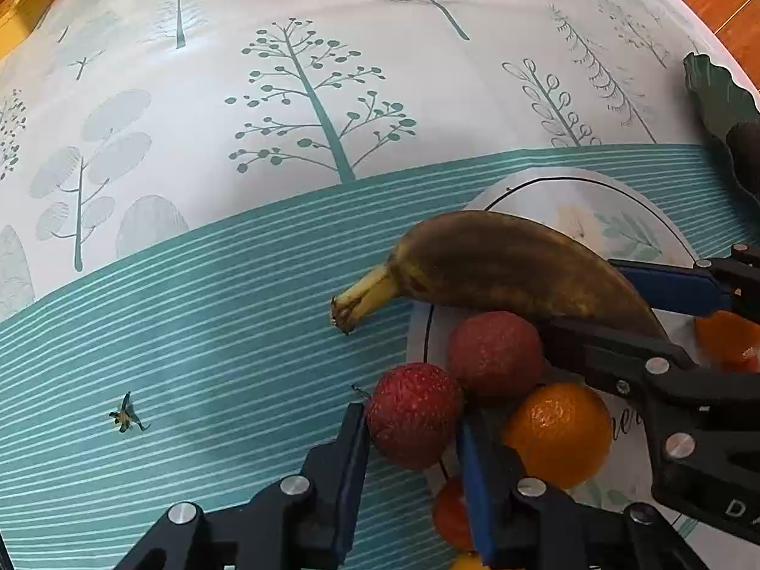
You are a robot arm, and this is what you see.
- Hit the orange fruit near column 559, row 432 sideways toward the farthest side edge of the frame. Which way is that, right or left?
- left
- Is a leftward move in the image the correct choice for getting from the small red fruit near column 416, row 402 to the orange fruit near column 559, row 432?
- no
